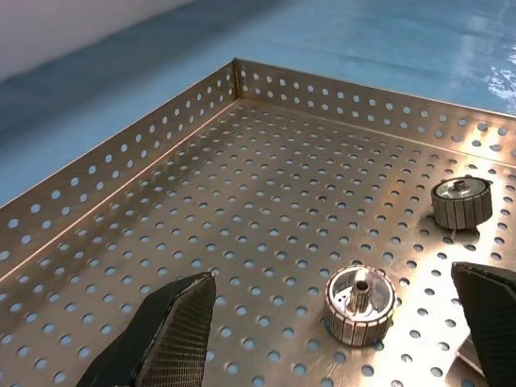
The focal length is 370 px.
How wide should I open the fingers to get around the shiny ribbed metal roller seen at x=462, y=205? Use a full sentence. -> The width of the shiny ribbed metal roller seen at x=462, y=205 is 0.035 m.
